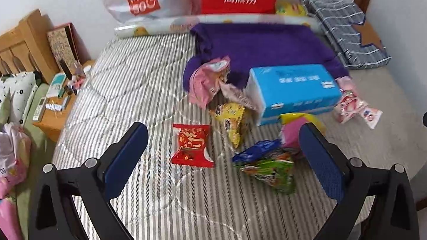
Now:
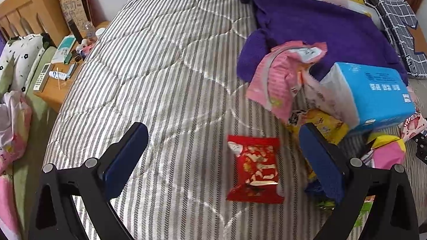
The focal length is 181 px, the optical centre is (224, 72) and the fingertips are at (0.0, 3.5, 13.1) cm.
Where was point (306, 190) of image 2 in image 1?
[233, 159]
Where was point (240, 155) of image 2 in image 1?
[178, 133]
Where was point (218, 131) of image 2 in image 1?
[170, 124]
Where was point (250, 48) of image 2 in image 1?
[189, 68]
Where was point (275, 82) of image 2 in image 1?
[196, 86]
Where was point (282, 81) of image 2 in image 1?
[200, 85]
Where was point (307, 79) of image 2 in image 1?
[220, 82]
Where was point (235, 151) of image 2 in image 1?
[176, 132]
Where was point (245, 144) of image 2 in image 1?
[182, 127]
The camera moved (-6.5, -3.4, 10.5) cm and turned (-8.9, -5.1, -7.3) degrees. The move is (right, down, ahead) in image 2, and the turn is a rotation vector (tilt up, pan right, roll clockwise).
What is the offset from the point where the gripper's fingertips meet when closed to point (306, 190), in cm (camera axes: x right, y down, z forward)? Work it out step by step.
Same point in image 1: (233, 159)
Lens distortion: too large to triangulate
Depth ≈ 14.4 cm
Right of the camera ≈ 8.5 cm
Down from the camera ≈ 12.3 cm
Offset = (right, down, depth) - fingertips = (8.5, 12.3, 14.4) - (0.0, 3.5, 13.1) = (8.5, 8.8, 1.3) cm
Between the fingers? no
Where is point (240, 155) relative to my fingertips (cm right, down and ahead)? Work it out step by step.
Same point in image 1: (178, 133)
Lens distortion: small
With the camera's turn undone = (178, 133) rotated by (8.9, 5.1, 7.3) degrees = (191, 97)
Parallax in y = 97 - 155 = -58 px
Pixels from centre = 97 - 72 = 25 px
Depth = (focal length * move down - pixels from centre * move ahead) / parallax = (181 * (-3.4) - 25 * 10.5) / (-58) = (-615.4 - 262.5) / (-58) = -877.9 / (-58) = 15.1 cm
Right of the camera ≈ 1.4 cm
Down from the camera ≈ 7.6 cm
Offset = (right, down, depth) - fingertips = (1.4, 7.6, 15.1) - (0.0, 3.5, 13.1) = (1.4, 4.1, 2.0) cm
Between the fingers? no
